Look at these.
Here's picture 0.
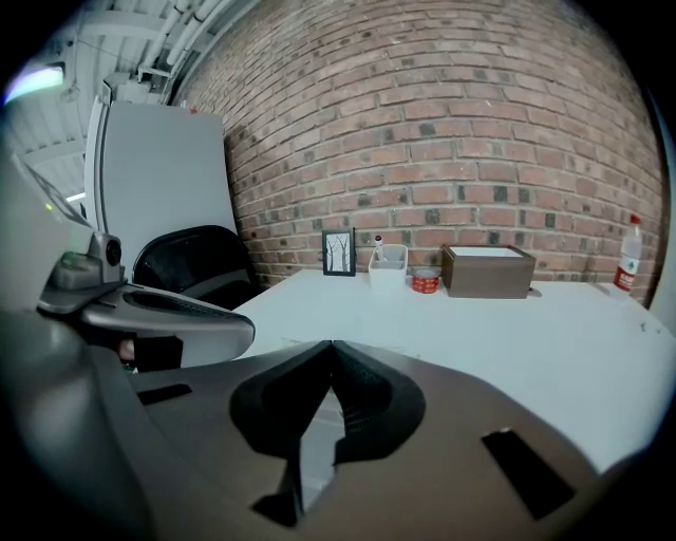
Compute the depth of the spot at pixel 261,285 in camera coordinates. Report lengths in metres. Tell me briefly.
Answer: Roughly 0.810 metres.
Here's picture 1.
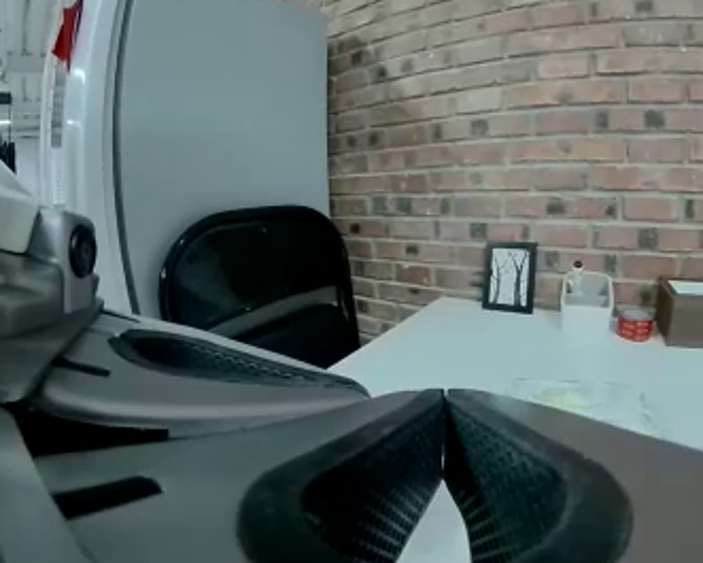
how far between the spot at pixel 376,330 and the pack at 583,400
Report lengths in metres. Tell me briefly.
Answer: roughly 0.727 metres
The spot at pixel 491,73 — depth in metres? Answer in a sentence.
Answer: That's 0.543 metres.
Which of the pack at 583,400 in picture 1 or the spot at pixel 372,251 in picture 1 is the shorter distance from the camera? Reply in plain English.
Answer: The pack at 583,400 in picture 1, by the look of it.
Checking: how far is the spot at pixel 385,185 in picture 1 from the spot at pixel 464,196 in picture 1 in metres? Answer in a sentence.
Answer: That's roughly 0.220 metres.
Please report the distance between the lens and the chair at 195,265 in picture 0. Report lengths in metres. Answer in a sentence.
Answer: The depth is 0.439 metres.
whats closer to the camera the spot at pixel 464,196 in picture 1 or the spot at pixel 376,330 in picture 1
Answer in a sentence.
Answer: The spot at pixel 464,196 in picture 1 sits closer.
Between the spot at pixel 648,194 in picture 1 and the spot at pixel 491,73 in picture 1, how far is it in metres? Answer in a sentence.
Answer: I'd say 0.414 metres.
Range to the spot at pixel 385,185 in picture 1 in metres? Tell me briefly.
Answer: 0.799 metres, roughly.
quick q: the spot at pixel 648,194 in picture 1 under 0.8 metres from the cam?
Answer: yes
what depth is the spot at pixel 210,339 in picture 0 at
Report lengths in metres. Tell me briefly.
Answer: Roughly 0.075 metres.
